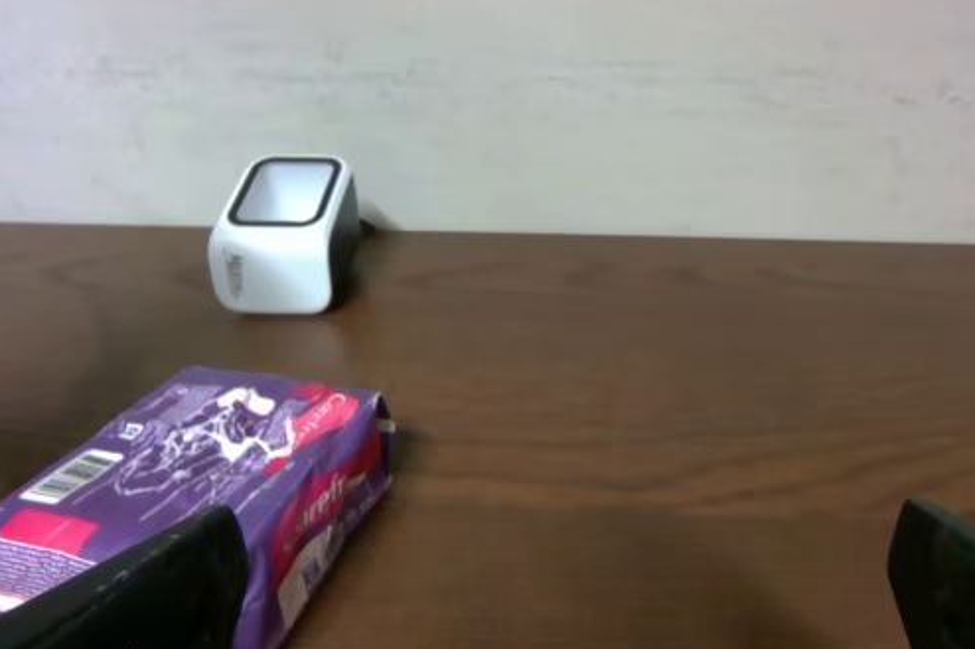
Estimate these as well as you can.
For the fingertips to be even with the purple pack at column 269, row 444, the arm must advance 14.7 cm.
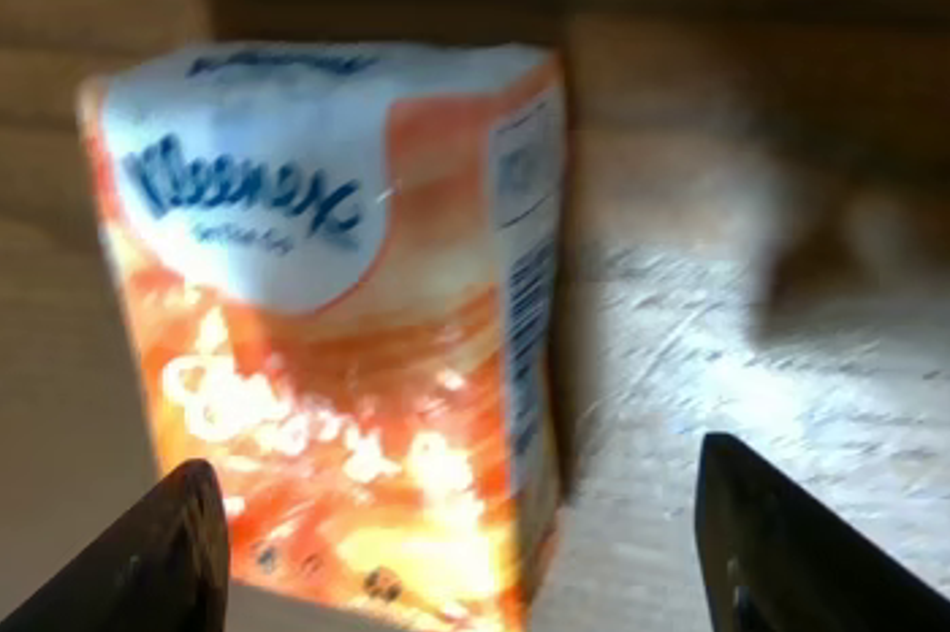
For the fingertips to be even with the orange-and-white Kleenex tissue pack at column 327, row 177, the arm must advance 1.0 cm.
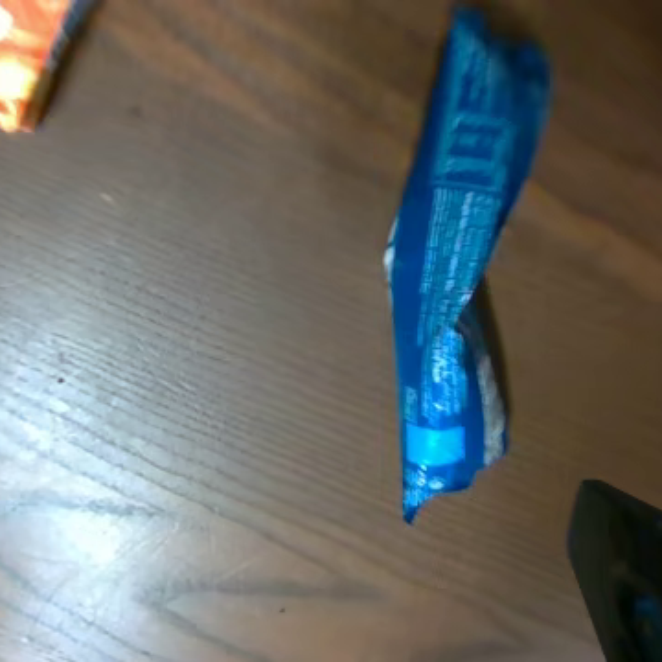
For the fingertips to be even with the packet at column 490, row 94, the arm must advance 14.0 cm.
